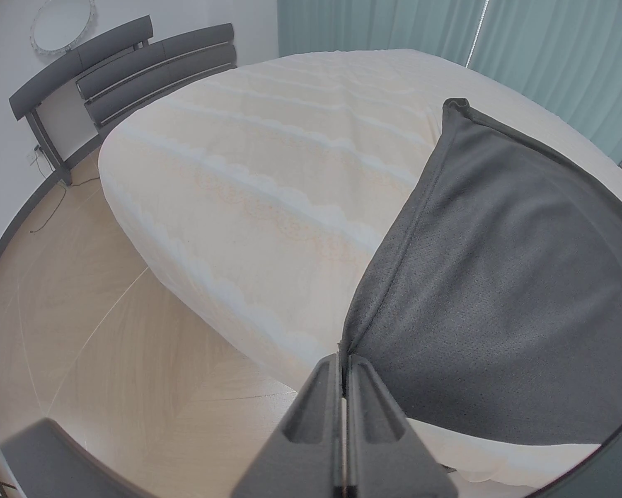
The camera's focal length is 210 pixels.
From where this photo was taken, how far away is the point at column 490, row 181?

approx. 13.4cm

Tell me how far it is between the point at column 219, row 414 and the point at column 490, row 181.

approx. 63.2cm

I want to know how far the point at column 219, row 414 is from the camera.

approx. 40.9cm

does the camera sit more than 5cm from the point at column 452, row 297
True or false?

true

